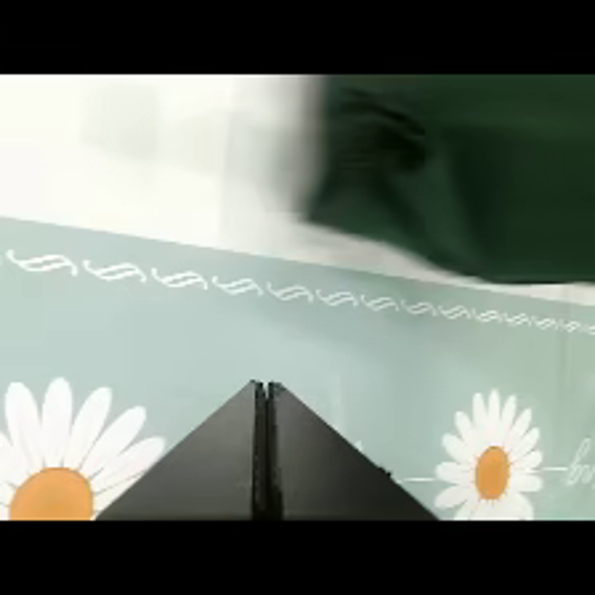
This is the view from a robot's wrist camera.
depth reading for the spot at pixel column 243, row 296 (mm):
350
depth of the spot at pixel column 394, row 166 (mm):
394
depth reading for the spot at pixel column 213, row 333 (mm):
340
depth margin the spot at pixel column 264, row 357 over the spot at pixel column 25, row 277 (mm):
68
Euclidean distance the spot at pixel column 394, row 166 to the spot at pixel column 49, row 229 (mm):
210
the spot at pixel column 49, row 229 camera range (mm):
295
